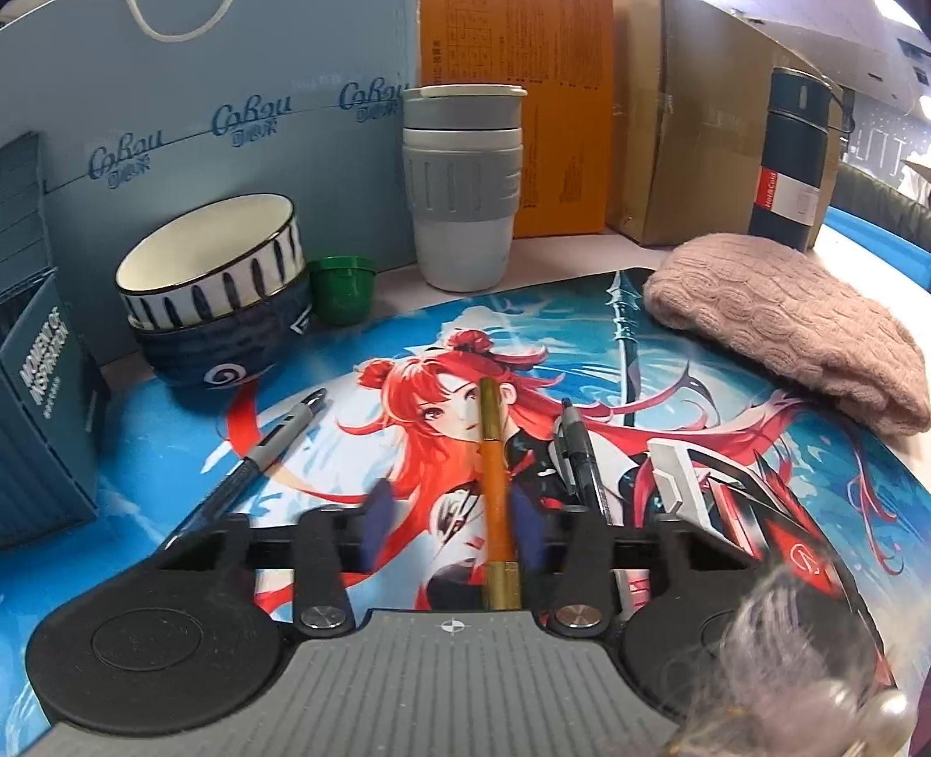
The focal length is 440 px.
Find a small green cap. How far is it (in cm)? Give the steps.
Location: (341, 289)
Opposite edges: (340, 256), (347, 326)
Size in pixels = sqrt((347 - 340)^2 + (326 - 256)^2) = 70 px
Real size ≈ 4.4 cm
Distance from the camera = focal length * real size / size in pixels = 440 * 4.4 / 70 = 27.7 cm
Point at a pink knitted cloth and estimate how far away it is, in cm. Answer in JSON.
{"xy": [786, 315], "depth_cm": 20.9}
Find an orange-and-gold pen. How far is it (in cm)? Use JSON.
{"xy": [495, 466], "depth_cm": 17.2}
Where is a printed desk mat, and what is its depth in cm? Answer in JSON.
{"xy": [757, 420], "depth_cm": 19.7}
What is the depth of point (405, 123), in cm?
24.9
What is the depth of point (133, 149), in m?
0.185
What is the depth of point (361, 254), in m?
0.315
